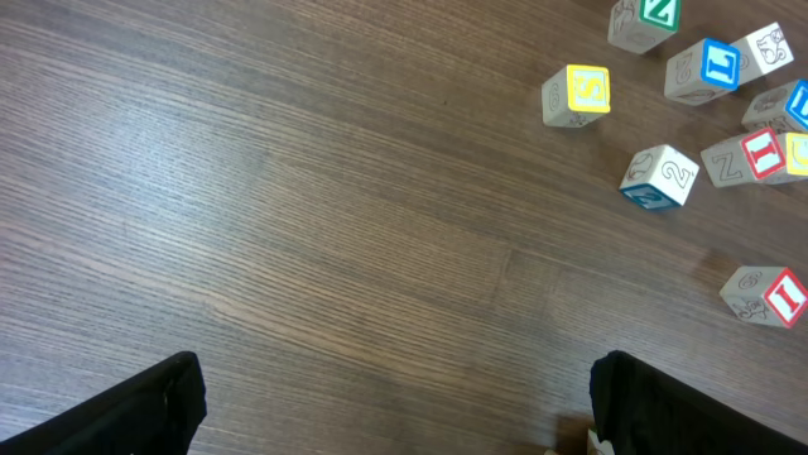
end effector centering move for the yellow-faced cube at column 576, row 94 - right: 0.11 m, up: 0.04 m
end effector centering move for the blue-faced cube at column 702, row 76 - right: 0.20 m, up: 0.04 m
depth at the blue-faced cube at column 702, row 76 - 0.27 m
TCP lateral offset to the red-faced cube at column 764, row 295 - right: 0.24 m
the red-faced cube at column 764, row 295 distance along gripper axis - 0.15 m
